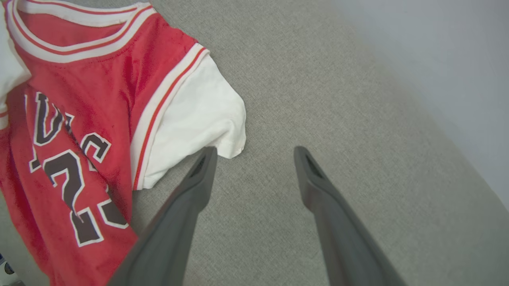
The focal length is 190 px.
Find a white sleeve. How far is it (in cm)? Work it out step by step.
Pixel: (204, 117)
Edge pixels: (164, 114), (233, 156)
Size in pixels = √((233 − 164)² + (156 − 114)²) = 81 px
Physical size ≈ 8.1 cm
Depth = focal length × physical size / size in pixels = 190 × 8.1 / 81 = 19.0 cm
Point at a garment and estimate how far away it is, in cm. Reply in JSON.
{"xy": [126, 100], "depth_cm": 18.4}
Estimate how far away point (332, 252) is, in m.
0.063
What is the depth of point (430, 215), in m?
0.233
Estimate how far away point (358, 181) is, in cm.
22.1
